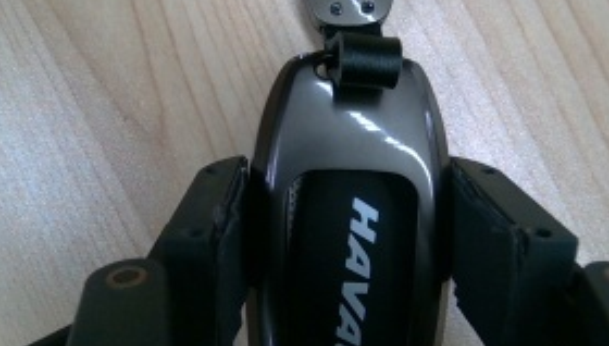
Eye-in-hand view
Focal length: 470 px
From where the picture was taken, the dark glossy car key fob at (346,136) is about 3.1 inches away.
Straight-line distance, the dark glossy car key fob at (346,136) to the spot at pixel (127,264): 1.5 inches.
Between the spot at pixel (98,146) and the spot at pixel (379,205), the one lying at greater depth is the spot at pixel (98,146).
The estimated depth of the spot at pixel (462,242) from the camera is 3.2 inches.
